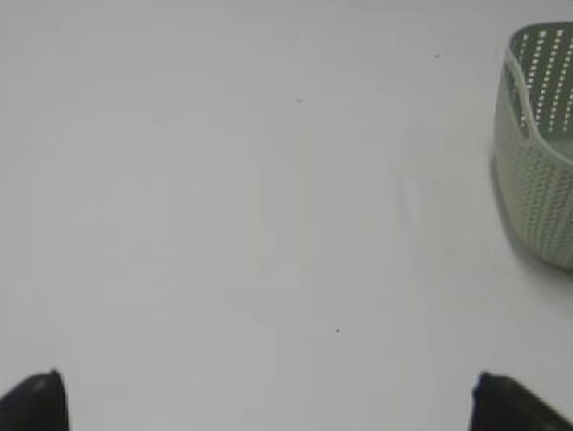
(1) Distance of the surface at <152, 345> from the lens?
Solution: It's 42cm away.
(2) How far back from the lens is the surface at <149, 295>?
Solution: I'd estimate 44cm.
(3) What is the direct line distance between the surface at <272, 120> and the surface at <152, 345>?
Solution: Best guess: 22cm.
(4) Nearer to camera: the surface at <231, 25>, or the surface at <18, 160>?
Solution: The surface at <18, 160> is closer.
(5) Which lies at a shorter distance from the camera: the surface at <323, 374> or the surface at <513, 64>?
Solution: The closer one is the surface at <323, 374>.
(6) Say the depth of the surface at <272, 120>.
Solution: The camera is 57cm from the surface at <272, 120>.
